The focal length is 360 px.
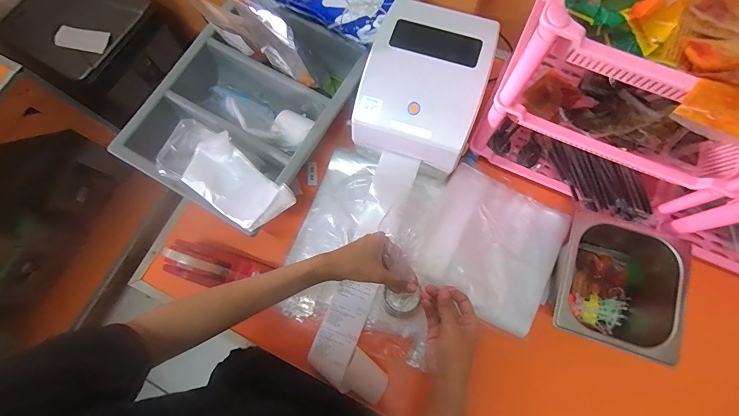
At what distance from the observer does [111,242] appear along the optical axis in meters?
1.41

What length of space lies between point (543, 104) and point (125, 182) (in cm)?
145.5

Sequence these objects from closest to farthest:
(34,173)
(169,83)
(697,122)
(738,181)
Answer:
(697,122)
(738,181)
(169,83)
(34,173)

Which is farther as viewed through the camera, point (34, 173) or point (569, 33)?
point (34, 173)

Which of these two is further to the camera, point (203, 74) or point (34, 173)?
point (34, 173)

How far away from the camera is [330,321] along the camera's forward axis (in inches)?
22.23

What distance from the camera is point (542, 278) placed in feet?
1.85

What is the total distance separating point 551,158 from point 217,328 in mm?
564

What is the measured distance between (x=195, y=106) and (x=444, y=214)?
45.3 centimetres

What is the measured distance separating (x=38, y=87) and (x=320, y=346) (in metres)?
0.82

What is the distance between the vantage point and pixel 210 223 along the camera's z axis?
23.76 inches

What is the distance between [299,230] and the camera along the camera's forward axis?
618 mm

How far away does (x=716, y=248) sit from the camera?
0.59 metres

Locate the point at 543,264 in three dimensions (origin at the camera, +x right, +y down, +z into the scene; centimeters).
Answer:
(27.6, 9.0, 57.1)

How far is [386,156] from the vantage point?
56.9cm

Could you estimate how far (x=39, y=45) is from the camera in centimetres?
112.0

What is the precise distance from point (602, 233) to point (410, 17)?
18.01 inches

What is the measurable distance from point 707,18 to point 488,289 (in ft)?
1.31

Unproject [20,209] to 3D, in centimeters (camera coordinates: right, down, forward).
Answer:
(-109.0, 0.4, 112.0)

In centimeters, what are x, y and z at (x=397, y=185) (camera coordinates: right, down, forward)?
(4.5, -3.6, 57.2)

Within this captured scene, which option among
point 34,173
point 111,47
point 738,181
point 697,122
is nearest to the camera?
point 697,122

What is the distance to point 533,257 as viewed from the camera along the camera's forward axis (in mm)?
576

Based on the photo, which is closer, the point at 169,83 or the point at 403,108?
the point at 403,108
